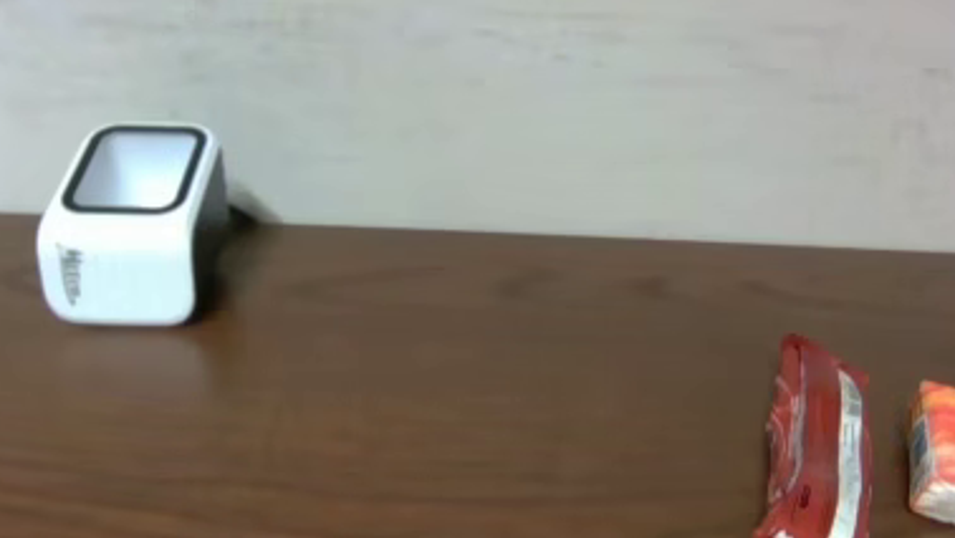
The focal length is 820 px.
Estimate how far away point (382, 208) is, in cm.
61.1
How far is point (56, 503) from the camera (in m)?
0.353
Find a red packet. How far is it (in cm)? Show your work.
Pixel: (819, 486)
Edges: (771, 468), (870, 468)
Size in the image = 870 - 771 = 99 px
Physical size: about 4.2 cm
Depth = focal length * physical size / size in the image = 820 * 4.2 / 99 = 34.8 cm
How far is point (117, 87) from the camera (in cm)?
57.0
